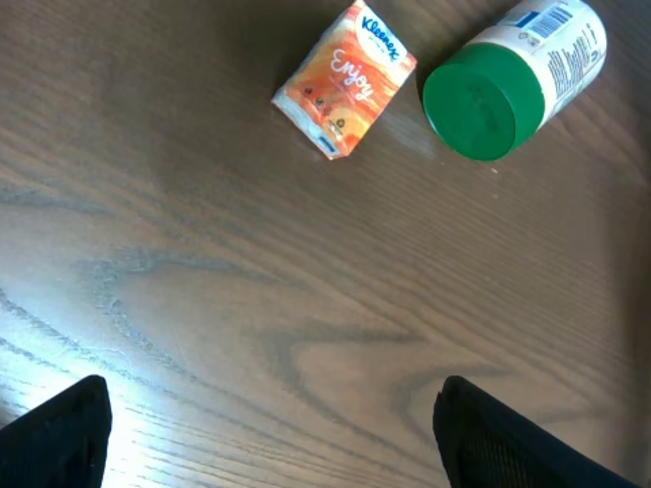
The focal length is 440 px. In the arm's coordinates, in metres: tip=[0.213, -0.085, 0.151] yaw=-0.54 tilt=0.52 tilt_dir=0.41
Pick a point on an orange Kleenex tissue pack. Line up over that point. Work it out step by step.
Orange Kleenex tissue pack: pixel (335, 95)
Going straight down, the gripper lands at: (178, 292)
Offset right in the image ≈ 0.080 m
Offset up in the image ≈ 0.108 m
Image right, in the arm's axes = (cos(yaw), sin(yaw)) = (cos(-0.54), sin(-0.54)) = (0.858, -0.514)
Image up, in the arm's axes = (-sin(yaw), cos(yaw)) = (0.514, 0.858)
Move = offset right × image right + offset up × image up = 0.080 × (0.858, -0.514) + 0.108 × (0.514, 0.858) = (0.124, 0.052) m
Goal = tip + move = (0.213, -0.085) + (0.124, 0.052) = (0.337, -0.033) m
Distance to move = √(0.124² + 0.052²) = 0.134 m
Lined up already (within 0.02 m)? 0.134 ≥ 0.02, so no
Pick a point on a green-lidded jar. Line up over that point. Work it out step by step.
Green-lidded jar: pixel (498, 90)
Going straight down, the gripper lands at: (178, 292)
Offset right in the image ≈ 0.160 m
Offset up in the image ≈ 0.111 m
Image right, in the arm's axes = (cos(yaw), sin(yaw)) = (cos(-0.54), sin(-0.54)) = (0.858, -0.514)
Image up, in the arm's axes = (-sin(yaw), cos(yaw)) = (0.514, 0.858)
Move = offset right × image right + offset up × image up = 0.160 × (0.858, -0.514) + 0.111 × (0.514, 0.858) = (0.194, 0.013) m
Goal = tip + move = (0.213, -0.085) + (0.194, 0.013) = (0.407, -0.072) m
Distance to move = √(0.194² + 0.013²) = 0.194 m
Lined up already (within 0.02 m)? 0.194 ≥ 0.02, so no
